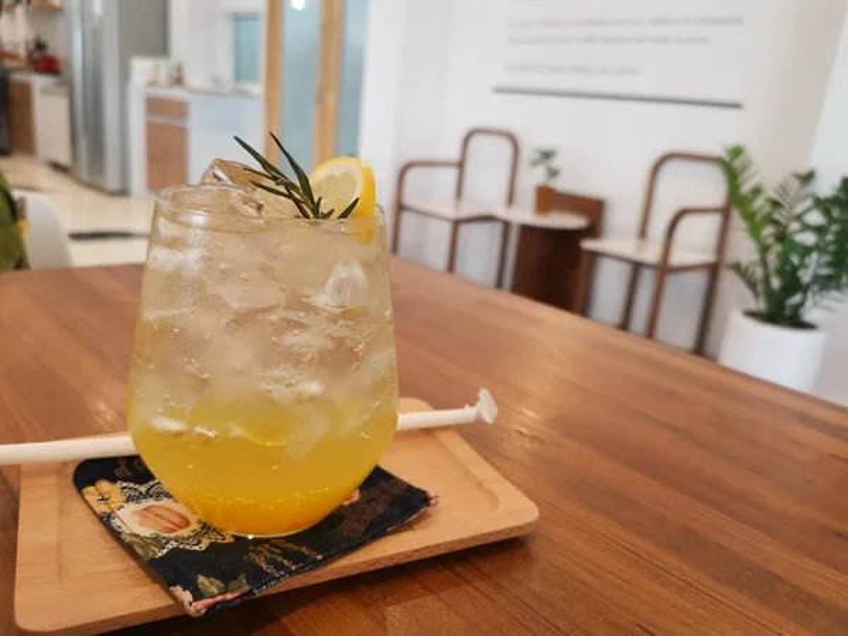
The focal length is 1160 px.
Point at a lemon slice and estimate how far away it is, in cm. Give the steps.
Position in the image: (345, 185)
Opposite edges: (315, 170), (376, 204)
Span in the image = √((376 − 315)² + (204 − 170)²) = 70 px
Actual span ≈ 2.4 cm
Distance from the camera = focal length × actual span ÷ span in the image = 1160 × 2.4 ÷ 70 = 39.8 cm
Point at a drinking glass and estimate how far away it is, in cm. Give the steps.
Position in the image: (260, 361)
Opposite edges: (243, 191), (272, 533)
Span in the image = √((272 − 243)² + (533 − 191)²) = 343 px
Actual span ≈ 11.3 cm
Distance from the camera = focal length × actual span ÷ span in the image = 1160 × 11.3 ÷ 343 = 38.2 cm
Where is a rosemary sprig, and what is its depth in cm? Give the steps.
Position in the image: (290, 185)
Opposite edges: (235, 139), (345, 218)
Span in the image = √((345 − 235)² + (218 − 139)²) = 135 px
Actual span ≈ 4.5 cm
Distance from the camera = focal length × actual span ÷ span in the image = 1160 × 4.5 ÷ 135 = 38.7 cm
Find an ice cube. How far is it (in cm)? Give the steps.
Position in the image: (344, 289)
Opposite edges: (320, 307), (363, 272)
Span in the image = √((363 − 320)² + (307 − 272)²) = 55 px
Actual span ≈ 1.9 cm
Distance from the camera = focal length × actual span ÷ span in the image = 1160 × 1.9 ÷ 55 = 40.1 cm
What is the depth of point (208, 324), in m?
0.38
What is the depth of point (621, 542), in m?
0.43
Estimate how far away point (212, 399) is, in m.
0.38
